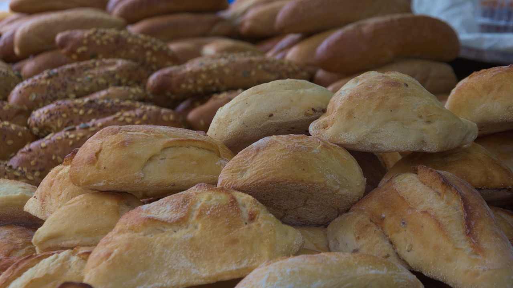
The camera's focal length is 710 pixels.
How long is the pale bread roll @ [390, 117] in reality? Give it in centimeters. It's about 12.2 centimeters long.
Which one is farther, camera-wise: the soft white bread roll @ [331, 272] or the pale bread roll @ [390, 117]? I'd go with the pale bread roll.
